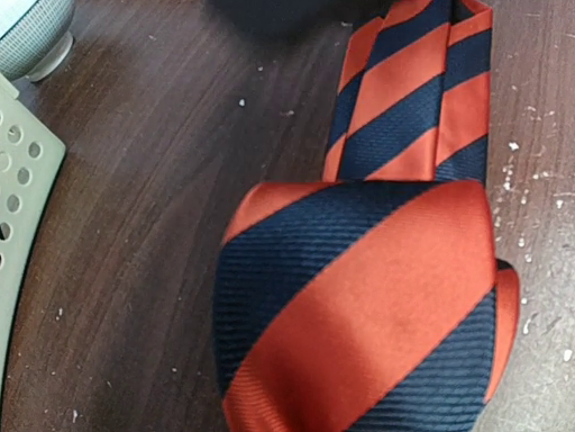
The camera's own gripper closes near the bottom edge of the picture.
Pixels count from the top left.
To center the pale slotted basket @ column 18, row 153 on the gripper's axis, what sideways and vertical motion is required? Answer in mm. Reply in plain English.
It's 161 mm left and 60 mm up.
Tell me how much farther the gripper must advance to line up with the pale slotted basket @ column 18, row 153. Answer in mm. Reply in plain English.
70 mm.
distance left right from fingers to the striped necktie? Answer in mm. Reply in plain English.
Best guess: 3 mm right.
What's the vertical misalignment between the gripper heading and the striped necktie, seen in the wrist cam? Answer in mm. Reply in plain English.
Approximately 46 mm up.
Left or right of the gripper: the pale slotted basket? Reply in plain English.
The pale slotted basket? left.
